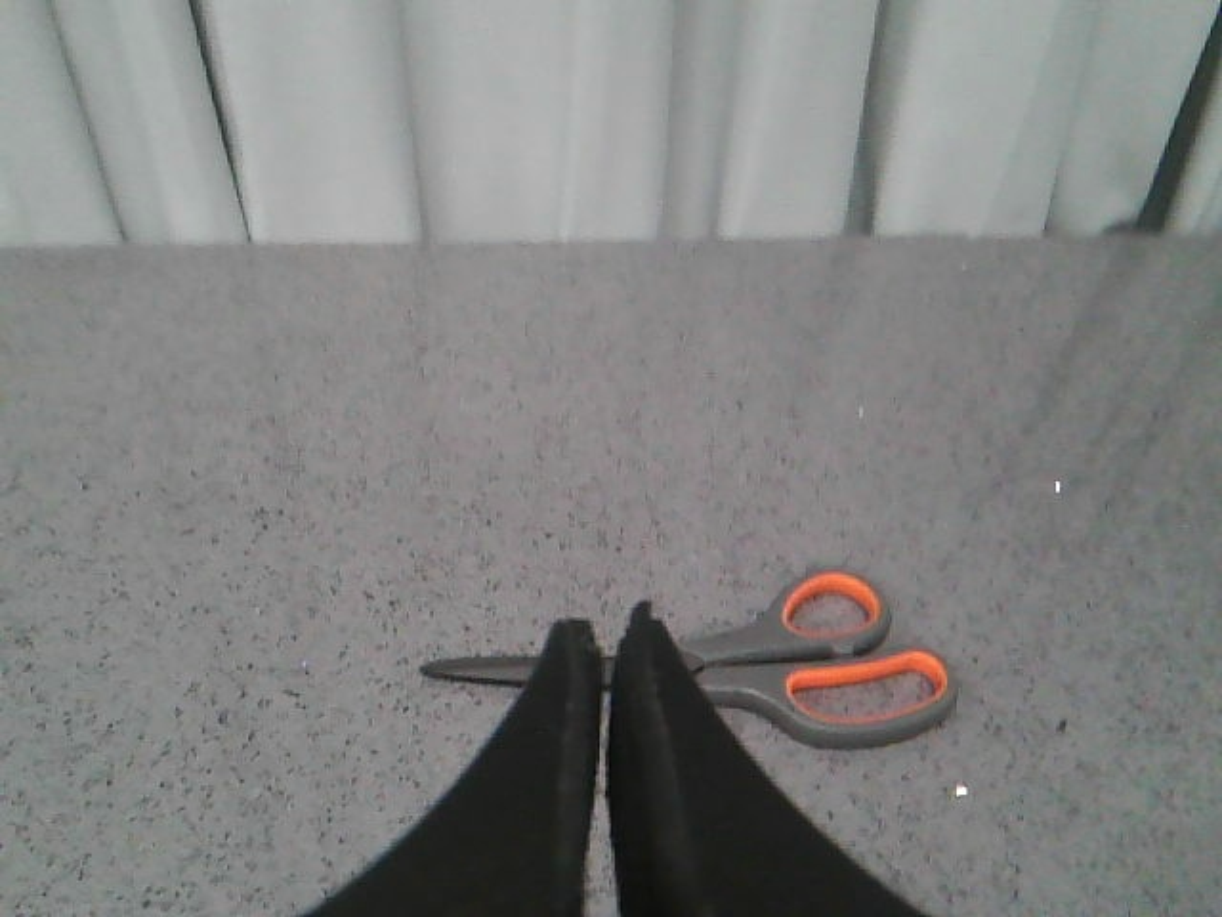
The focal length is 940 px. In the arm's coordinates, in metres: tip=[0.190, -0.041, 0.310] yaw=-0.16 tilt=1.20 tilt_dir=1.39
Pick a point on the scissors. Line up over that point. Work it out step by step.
Scissors: at (757, 667)
Going straight down, the gripper lands: below the picture
Offset right in the picture ~ 0.076 m
Offset up in the picture ~ 0.142 m
Picture right, in the arm's axes = (cos(yaw), sin(yaw)) = (cos(-0.16), sin(-0.16)) = (0.987, -0.159)
Picture up, in the arm's axes = (-sin(yaw), cos(yaw)) = (0.159, 0.987)
Move = offset right * picture right + offset up * picture up = 0.076 * (0.987, -0.159) + 0.142 * (0.159, 0.987) = (0.098, 0.128) m
Goal = tip + move = (0.190, -0.041) + (0.098, 0.128) = (0.288, 0.087) m
Distance to move = sqrt(0.098**2 + 0.128**2) = 0.161 m
Lined up before moving (within 0.02 m)? 0.161 >= 0.02, so no
